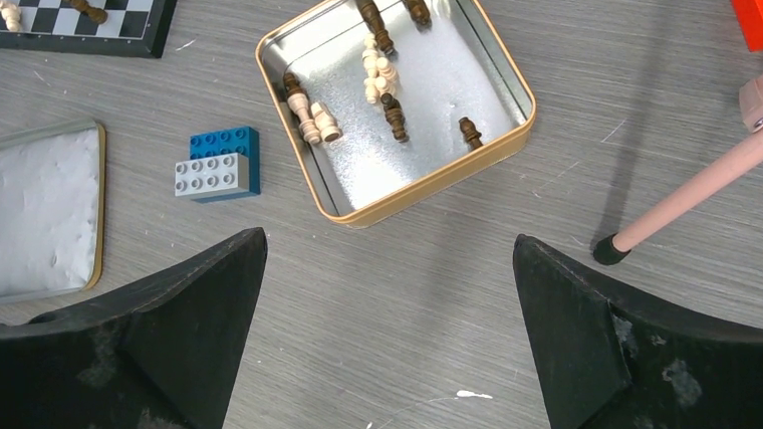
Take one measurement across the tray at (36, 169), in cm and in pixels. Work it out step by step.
True size ≈ 19.0 cm
Opposite edges: (36, 130), (36, 298)
Size in pixels = 298 - 130 = 168 px
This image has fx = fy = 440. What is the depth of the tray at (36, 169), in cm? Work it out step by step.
Depth = focal length * true size / size in pixels = 440 * 19.0 / 168 = 49.8 cm
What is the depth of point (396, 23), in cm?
41.6
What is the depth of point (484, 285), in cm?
35.4
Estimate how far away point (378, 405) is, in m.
0.35
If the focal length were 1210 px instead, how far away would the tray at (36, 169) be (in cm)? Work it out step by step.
Depth = focal length * true size / size in pixels = 1210 * 19.0 / 168 = 136.8 cm
